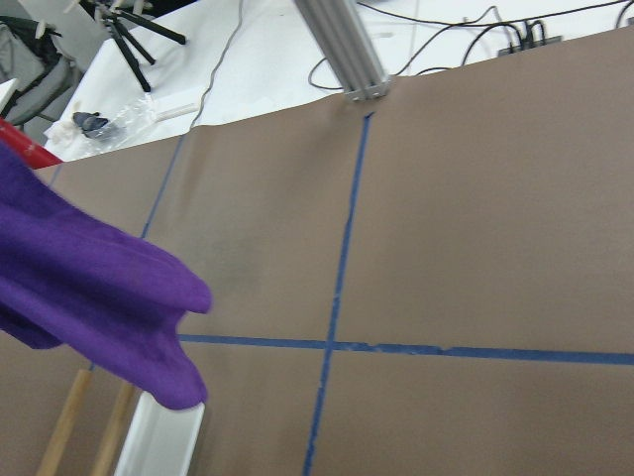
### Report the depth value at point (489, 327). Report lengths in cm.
~45.6 centimeters

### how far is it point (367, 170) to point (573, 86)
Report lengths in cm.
~26.5 centimeters

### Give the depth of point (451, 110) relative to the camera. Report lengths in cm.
~61.0 centimeters

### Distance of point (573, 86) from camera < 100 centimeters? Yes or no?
yes

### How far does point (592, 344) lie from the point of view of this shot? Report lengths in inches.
~16.1 inches

